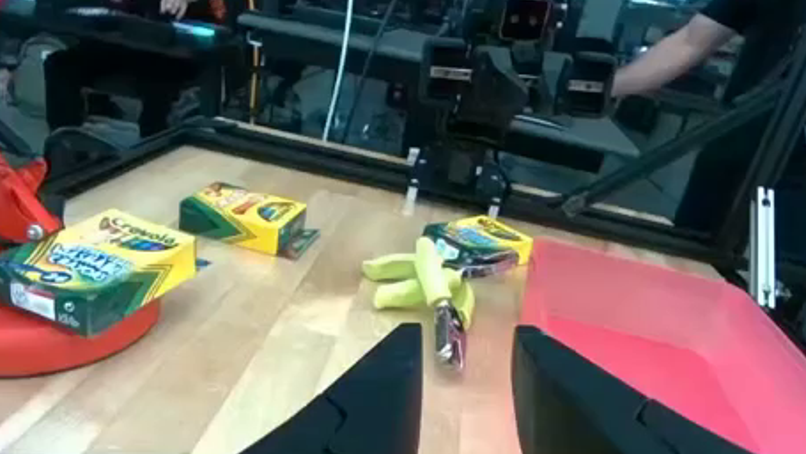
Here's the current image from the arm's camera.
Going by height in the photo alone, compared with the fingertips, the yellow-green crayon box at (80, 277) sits higher.
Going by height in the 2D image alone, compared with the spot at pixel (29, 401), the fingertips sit higher.
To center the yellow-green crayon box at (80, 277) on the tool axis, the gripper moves 20.4 centimeters to the left and 7.4 centimeters down.
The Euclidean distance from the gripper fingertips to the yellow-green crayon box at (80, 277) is 30.2 centimeters.
